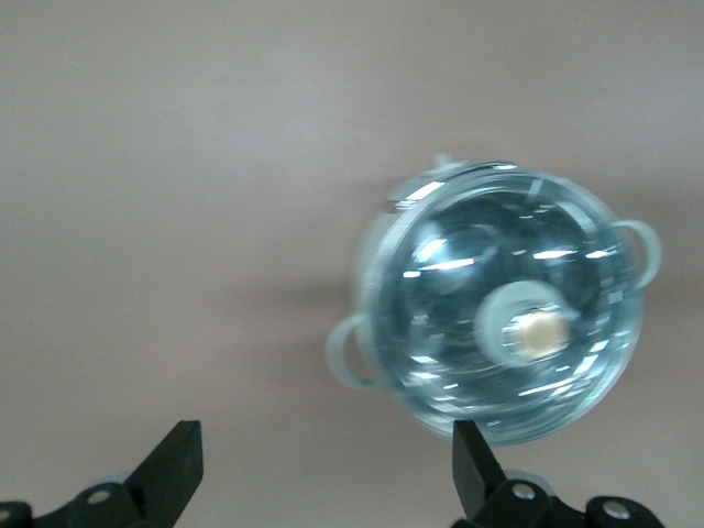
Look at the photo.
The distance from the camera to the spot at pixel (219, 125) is 44.8 centimeters.
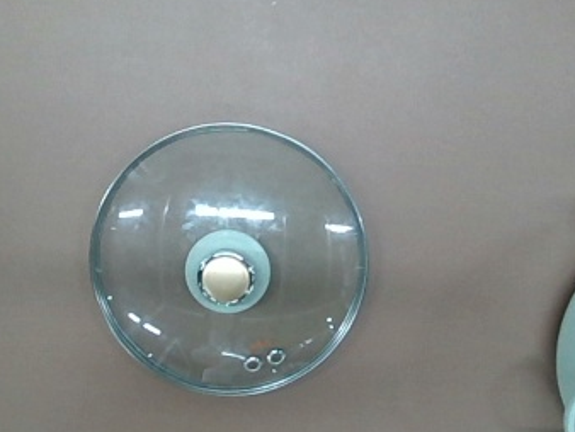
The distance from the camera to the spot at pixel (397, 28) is 55.0 centimeters.
